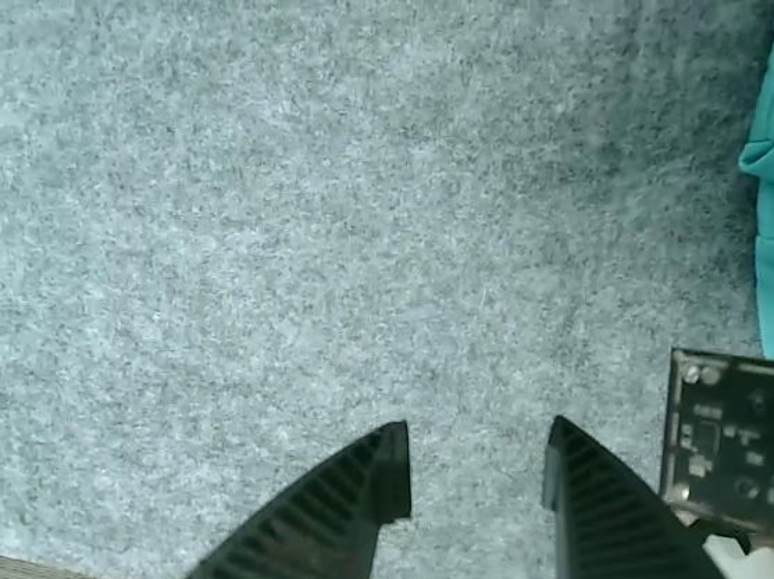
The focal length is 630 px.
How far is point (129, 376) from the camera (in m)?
0.240
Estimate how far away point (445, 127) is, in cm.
20.1
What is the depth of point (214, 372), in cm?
23.5
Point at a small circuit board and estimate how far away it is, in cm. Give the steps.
Location: (760, 433)
Edge pixels: (748, 531), (771, 362)
Span in pixels = sqrt((771 - 748)^2 + (531 - 362)^2) = 171 px
Real span: about 3.5 cm
Distance = focal length * real span / span in pixels = 630 * 3.5 / 171 = 12.9 cm
